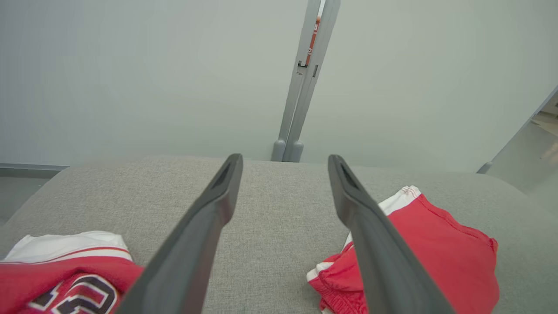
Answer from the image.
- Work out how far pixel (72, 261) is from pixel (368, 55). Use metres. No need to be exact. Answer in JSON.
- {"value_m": 0.70}
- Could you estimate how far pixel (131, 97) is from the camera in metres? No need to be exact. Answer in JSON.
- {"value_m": 0.58}
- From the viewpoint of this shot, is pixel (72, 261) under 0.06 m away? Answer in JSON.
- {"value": false}
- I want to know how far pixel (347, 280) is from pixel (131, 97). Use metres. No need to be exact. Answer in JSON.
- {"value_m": 0.66}
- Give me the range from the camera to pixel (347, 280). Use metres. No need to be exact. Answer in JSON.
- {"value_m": 0.21}
